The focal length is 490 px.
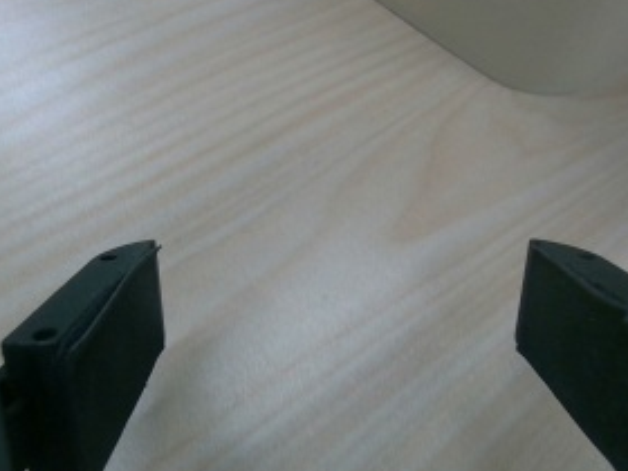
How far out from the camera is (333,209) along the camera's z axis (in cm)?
14.0

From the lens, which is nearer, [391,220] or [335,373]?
[335,373]

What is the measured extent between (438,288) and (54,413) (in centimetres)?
9.5

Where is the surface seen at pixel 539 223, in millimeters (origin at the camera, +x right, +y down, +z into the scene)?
(66, -4, 143)

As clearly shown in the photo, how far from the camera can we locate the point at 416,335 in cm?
12.2

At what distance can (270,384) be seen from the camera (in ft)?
0.368

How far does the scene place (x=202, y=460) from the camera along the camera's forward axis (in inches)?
4.03

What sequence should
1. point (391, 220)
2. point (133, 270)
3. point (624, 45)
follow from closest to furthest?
1. point (133, 270)
2. point (391, 220)
3. point (624, 45)

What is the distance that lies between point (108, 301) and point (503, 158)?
129mm

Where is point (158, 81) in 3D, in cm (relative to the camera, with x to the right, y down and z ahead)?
(-5.3, -5.3, 16.4)

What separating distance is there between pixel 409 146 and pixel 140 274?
0.331 ft

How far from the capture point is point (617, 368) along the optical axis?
0.072 m

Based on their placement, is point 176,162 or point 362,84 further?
point 362,84

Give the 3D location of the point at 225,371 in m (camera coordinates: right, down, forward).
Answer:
(-0.021, 0.032, 0.113)

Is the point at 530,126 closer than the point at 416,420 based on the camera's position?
No

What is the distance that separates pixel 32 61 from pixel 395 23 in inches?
5.31

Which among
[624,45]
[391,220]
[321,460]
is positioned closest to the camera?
[321,460]

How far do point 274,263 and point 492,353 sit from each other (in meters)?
0.059

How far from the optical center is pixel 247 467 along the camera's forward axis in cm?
10.2

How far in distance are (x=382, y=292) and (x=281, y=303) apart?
26mm

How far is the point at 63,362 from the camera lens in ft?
0.201

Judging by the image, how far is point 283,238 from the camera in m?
0.134

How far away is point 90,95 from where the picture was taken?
0.159 m
